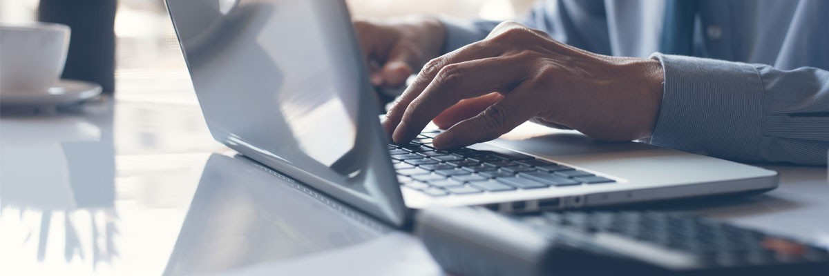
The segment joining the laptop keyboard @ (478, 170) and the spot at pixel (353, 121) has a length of 4.4 inches.
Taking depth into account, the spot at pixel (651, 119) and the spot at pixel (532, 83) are 4.3 inches apart.
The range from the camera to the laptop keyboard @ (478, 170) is 27.5 inches.
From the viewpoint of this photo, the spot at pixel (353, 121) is 24.4 inches away.
